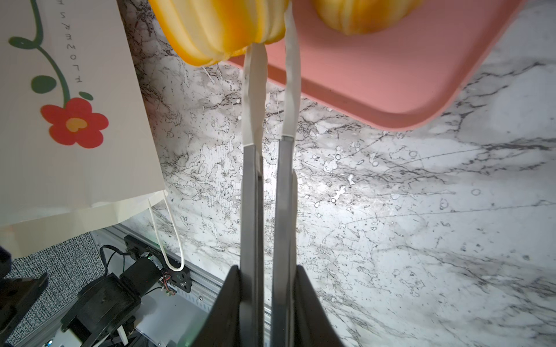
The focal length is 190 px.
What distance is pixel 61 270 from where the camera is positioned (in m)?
0.556

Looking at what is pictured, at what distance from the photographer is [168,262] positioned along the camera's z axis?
0.414 metres

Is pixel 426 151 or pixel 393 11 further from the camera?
pixel 426 151

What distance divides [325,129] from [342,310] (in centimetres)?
23.6

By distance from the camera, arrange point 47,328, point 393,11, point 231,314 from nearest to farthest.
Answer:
point 231,314 → point 393,11 → point 47,328

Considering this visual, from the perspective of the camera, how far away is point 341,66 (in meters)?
0.161

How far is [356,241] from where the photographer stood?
8.55 inches

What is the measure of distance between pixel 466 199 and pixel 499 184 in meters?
0.022

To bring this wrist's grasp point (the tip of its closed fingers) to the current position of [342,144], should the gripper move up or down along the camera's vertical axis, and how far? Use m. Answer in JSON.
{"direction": "up", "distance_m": 0.071}

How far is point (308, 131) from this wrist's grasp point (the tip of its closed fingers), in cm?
13.7

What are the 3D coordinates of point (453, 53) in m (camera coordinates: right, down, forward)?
(0.124, -0.072, 0.131)

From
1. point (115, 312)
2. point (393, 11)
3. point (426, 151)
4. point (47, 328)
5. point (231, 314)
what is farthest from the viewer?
point (47, 328)

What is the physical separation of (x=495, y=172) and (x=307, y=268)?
20.9 cm

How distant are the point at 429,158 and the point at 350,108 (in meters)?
0.076

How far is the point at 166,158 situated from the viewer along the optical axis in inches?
12.02

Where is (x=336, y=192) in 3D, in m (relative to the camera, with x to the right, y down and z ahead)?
(0.070, 0.025, 0.206)

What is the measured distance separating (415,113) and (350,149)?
0.179 ft

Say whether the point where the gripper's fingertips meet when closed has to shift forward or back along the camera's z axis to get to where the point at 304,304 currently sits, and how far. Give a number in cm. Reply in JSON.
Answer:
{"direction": "back", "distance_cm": 2.7}

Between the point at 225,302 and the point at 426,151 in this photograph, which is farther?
the point at 426,151

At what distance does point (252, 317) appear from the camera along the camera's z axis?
69 millimetres

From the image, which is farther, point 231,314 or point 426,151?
point 426,151

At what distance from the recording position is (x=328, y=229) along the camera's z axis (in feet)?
0.743

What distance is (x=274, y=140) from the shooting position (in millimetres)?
215

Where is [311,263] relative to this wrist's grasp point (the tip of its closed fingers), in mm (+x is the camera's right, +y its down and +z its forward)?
(56, 70, 163)

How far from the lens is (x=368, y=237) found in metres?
0.209

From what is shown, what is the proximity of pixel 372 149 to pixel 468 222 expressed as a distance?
9.7 cm

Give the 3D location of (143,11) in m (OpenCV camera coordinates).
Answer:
(-0.145, -0.168, 0.223)
